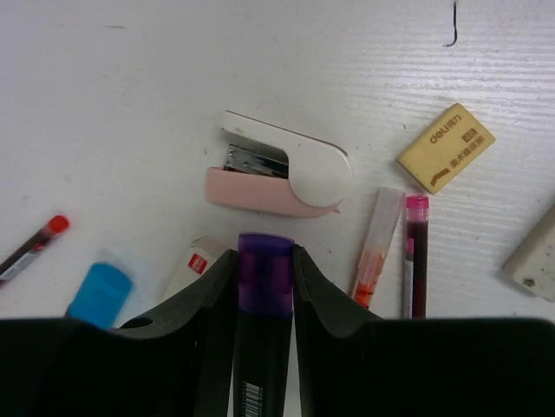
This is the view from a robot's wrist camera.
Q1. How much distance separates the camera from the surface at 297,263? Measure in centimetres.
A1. 12 centimetres

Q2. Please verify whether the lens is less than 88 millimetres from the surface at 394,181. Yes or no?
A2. no

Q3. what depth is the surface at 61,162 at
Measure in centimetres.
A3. 20 centimetres

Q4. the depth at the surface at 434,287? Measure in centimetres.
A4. 16 centimetres

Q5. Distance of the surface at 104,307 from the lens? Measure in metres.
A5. 0.18 metres

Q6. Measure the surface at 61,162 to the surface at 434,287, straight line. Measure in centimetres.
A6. 21 centimetres

